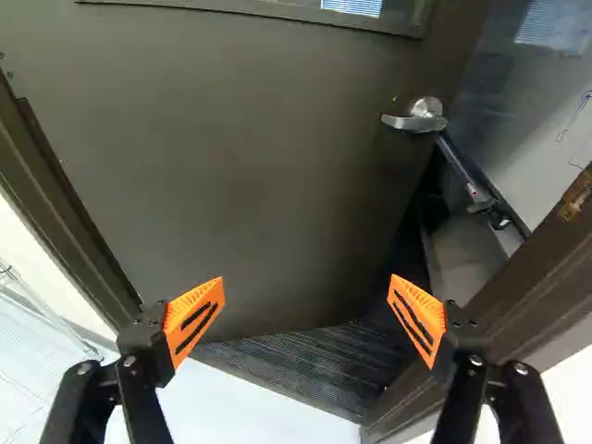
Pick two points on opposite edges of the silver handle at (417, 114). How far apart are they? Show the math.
Real size ≈ 15.1 cm
Opposite edges: (381, 119), (442, 112)
Apparent size = √((442 − 381)² + (119 − 112)²) = 61 px
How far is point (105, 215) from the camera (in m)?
0.56
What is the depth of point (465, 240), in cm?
122.9
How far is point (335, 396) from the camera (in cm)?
90.6
